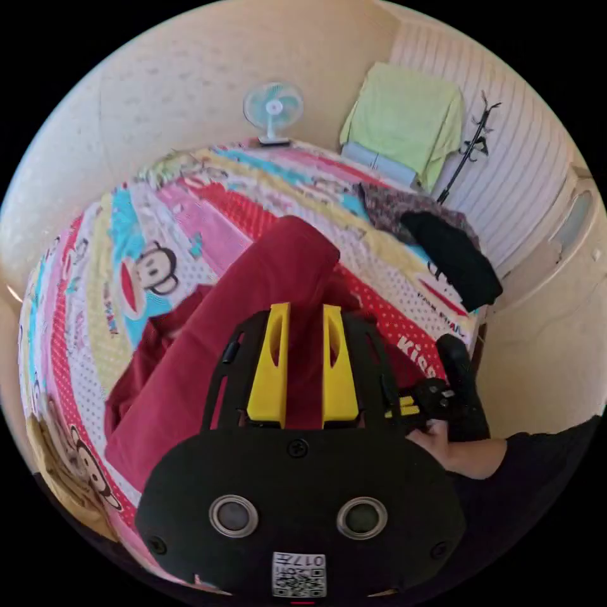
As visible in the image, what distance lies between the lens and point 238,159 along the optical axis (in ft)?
2.243

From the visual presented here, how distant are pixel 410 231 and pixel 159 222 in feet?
2.517

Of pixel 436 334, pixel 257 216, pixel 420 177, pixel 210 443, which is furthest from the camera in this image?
pixel 420 177

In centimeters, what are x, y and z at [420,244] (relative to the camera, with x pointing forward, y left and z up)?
(46.6, -35.4, 20.3)

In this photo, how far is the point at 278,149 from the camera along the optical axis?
80.4 centimetres

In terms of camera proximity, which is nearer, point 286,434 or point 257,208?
point 286,434

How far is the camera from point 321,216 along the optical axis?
1.515 ft

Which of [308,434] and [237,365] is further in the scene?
[237,365]

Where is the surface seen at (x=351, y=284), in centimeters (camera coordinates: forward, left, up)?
(35.2, -9.2, 5.2)

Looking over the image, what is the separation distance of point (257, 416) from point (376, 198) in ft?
2.286

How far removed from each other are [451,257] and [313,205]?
0.442 metres

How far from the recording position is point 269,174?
58.6cm

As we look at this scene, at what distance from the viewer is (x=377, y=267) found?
393 millimetres

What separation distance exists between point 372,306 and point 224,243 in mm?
345

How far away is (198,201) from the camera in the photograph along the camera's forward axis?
44.8cm

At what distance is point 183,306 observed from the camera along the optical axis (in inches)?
10.59

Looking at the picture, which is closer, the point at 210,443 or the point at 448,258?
the point at 210,443

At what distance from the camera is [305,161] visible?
28.09 inches

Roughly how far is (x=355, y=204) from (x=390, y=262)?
0.267 m

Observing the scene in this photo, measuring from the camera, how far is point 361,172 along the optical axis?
2.375 feet

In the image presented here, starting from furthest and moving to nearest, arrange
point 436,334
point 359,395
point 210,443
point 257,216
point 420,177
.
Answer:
1. point 420,177
2. point 257,216
3. point 436,334
4. point 359,395
5. point 210,443

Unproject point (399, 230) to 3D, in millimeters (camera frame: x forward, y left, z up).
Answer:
(476, -291, 245)

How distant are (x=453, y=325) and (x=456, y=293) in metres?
0.116
